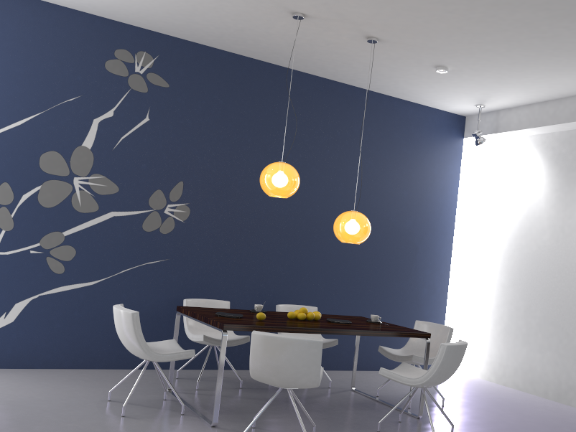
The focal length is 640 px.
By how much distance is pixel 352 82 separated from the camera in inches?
304

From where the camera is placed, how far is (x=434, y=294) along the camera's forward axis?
333 inches

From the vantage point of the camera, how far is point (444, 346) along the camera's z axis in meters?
4.90

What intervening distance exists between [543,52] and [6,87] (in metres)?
5.01

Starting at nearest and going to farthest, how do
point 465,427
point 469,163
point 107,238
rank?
point 465,427
point 107,238
point 469,163

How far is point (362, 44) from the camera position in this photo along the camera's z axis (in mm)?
6313

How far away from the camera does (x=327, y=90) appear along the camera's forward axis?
7.67 meters

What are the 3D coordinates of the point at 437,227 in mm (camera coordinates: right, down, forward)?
(2000, 160, 8485)

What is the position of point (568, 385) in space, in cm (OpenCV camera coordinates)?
(318, 193, 708)

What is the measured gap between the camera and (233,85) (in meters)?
7.10

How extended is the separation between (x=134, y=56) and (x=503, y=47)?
3.64 metres

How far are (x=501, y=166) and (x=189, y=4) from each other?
4706mm

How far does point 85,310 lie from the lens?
6362 mm

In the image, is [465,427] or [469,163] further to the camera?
[469,163]

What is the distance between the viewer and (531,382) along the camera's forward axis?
297 inches

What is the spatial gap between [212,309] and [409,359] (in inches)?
77.7

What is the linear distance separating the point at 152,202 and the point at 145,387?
1.90m

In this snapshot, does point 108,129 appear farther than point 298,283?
No

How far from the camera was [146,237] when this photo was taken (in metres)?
6.65

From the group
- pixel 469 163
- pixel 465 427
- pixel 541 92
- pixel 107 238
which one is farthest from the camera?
pixel 469 163

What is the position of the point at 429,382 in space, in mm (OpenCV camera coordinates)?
(1114, 1313, 4960)

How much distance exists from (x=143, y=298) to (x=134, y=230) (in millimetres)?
713

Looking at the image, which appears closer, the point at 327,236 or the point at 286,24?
the point at 286,24
